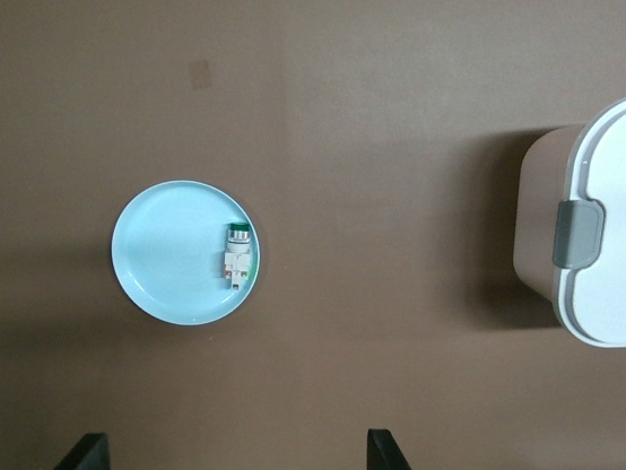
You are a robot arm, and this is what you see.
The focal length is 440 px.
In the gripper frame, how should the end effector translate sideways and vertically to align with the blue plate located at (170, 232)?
11.5 centimetres left / 8.3 centimetres up.
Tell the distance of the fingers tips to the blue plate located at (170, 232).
42.3 centimetres.
